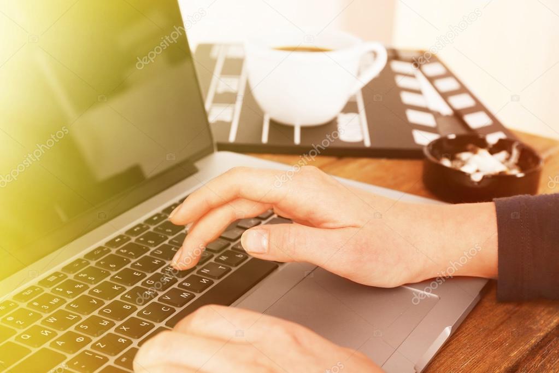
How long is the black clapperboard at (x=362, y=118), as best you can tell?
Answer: 11.3 inches
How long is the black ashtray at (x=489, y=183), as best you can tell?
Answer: 3.5 inches
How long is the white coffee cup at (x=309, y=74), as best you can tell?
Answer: 4.7 inches
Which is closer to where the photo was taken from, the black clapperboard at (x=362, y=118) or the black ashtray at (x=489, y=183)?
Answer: the black ashtray
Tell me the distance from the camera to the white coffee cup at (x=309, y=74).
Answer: 25.3 inches
